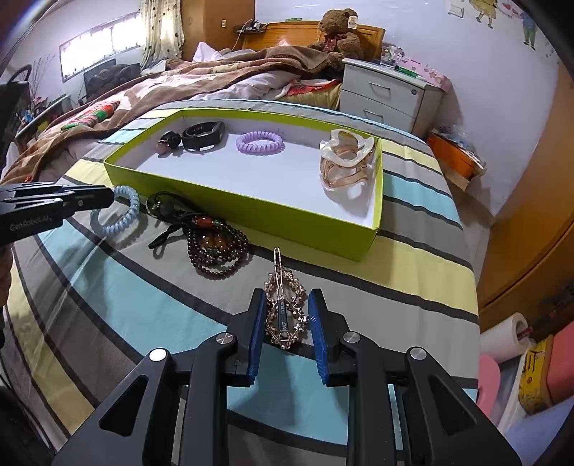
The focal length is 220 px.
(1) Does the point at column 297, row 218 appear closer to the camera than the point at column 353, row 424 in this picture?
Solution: No.
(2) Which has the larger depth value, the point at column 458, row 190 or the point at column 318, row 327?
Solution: The point at column 458, row 190.
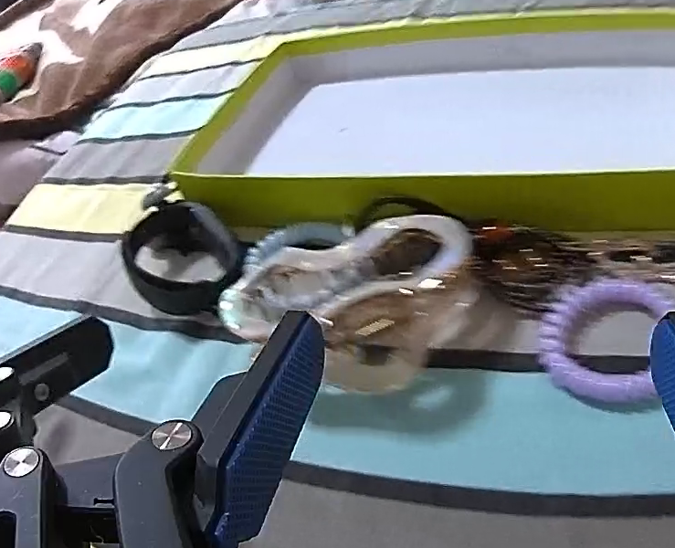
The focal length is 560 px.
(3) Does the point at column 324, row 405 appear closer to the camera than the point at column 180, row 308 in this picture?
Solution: Yes.
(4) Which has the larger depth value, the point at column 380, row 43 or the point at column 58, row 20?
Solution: The point at column 58, row 20.
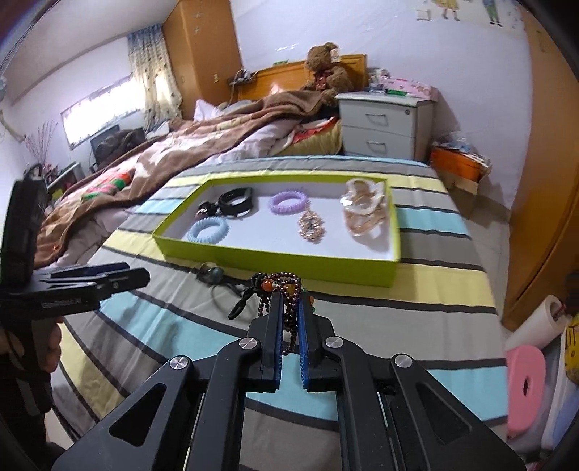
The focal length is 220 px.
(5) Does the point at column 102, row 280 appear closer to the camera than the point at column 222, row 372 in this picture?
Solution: No.
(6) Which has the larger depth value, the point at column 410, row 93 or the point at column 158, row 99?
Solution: The point at column 158, row 99.
